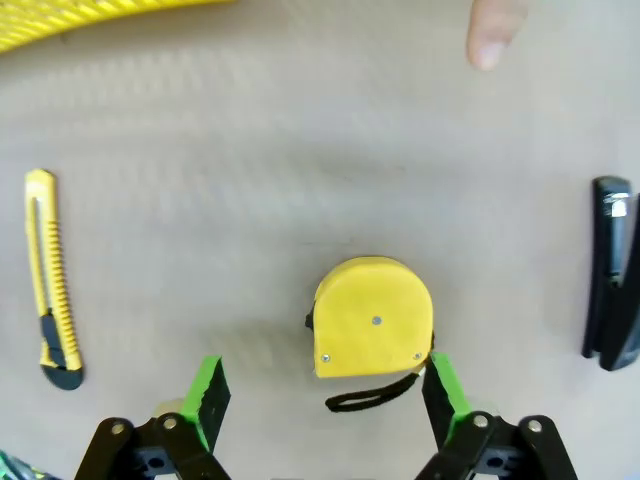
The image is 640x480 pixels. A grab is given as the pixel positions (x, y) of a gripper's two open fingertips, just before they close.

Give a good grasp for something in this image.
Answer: [[28, 281], [77, 291]]

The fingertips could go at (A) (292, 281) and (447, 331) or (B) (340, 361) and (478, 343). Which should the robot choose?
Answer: A

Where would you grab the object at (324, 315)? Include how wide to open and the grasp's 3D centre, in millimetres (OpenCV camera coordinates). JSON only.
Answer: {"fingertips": [[292, 313], [443, 306]], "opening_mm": 80, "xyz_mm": [26, 32, 183]}

